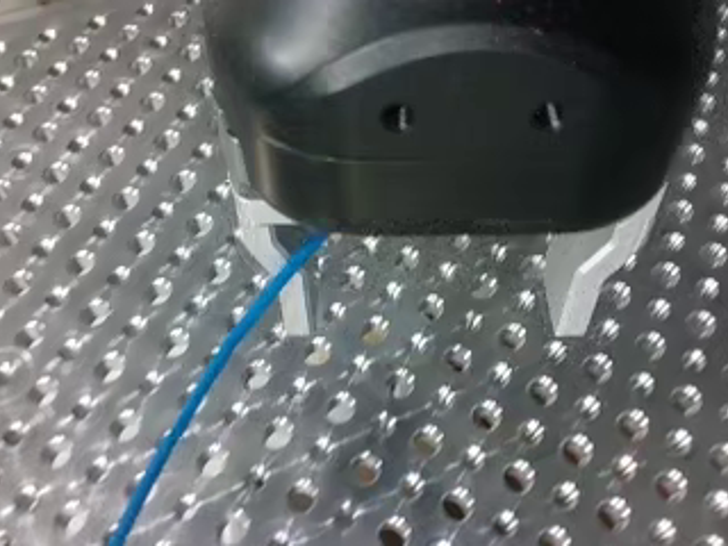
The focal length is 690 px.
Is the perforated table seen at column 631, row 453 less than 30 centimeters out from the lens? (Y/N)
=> Y
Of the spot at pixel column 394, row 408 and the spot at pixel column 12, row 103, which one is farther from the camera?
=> the spot at pixel column 12, row 103
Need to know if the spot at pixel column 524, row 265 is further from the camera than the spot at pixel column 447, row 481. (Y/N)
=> Y
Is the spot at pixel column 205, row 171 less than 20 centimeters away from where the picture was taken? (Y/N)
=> N
